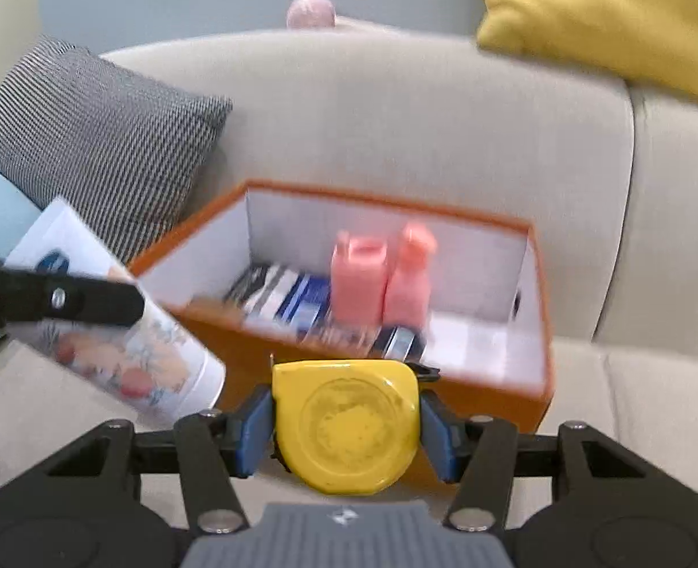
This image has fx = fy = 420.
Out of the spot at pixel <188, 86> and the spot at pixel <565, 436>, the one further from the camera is the spot at pixel <188, 86>.
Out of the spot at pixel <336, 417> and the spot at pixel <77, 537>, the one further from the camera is the spot at pixel <336, 417>.
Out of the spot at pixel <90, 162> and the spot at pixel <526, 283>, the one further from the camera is the spot at pixel <90, 162>.
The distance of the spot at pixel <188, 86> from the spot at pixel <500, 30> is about 40.8 cm.
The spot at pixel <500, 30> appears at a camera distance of 40.5 cm.
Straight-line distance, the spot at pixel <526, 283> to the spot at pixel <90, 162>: 52.3 cm.
